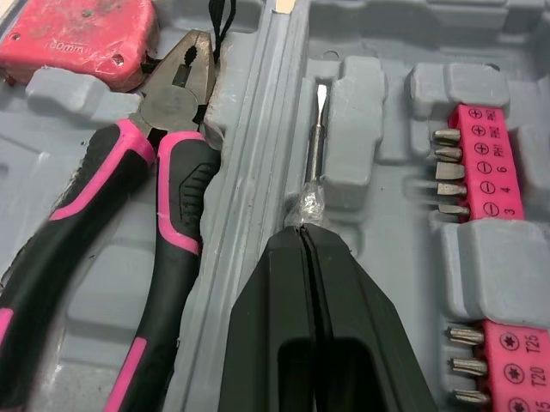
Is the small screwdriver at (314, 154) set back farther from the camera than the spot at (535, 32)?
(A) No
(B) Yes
A
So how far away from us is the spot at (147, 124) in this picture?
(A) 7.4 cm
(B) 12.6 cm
B
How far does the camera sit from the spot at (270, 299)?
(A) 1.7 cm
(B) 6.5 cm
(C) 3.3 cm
B
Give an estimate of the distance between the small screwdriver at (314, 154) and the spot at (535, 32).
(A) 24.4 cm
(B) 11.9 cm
B
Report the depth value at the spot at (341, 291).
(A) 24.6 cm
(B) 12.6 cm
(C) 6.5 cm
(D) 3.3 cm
C
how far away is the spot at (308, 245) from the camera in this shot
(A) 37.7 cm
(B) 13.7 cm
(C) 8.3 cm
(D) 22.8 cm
C
